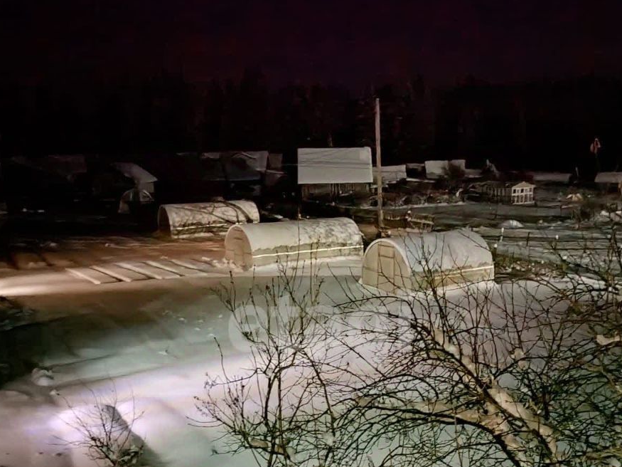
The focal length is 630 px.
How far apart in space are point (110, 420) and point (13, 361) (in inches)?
143

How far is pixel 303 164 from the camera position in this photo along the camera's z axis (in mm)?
37462

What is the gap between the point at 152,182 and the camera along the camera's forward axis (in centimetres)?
4454

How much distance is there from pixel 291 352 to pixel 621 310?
6847 mm

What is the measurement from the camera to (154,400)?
9.48 meters

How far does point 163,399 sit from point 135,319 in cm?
431

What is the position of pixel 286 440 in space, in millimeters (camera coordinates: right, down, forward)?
(-218, 1812, 5529)

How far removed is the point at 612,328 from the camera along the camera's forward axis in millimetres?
4188

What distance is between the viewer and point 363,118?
209 ft

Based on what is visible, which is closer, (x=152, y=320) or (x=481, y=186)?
(x=152, y=320)

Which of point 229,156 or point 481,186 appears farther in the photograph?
point 229,156

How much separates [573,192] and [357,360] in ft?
110

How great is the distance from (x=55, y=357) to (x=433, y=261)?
318 inches

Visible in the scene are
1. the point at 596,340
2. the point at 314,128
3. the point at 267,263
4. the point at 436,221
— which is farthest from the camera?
the point at 314,128

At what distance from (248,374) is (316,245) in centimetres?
922

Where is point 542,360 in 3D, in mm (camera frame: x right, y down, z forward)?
(3843, 2110, 10425)

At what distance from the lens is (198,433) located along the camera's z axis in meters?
8.50

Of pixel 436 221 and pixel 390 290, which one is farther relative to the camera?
pixel 436 221

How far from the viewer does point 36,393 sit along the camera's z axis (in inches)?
384

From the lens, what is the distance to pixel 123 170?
142ft

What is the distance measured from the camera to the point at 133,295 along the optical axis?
15.7m

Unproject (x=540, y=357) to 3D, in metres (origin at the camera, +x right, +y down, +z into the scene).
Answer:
(1.71, 0.92, 4.67)

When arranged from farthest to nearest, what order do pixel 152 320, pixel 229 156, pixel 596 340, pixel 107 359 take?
pixel 229 156, pixel 152 320, pixel 107 359, pixel 596 340
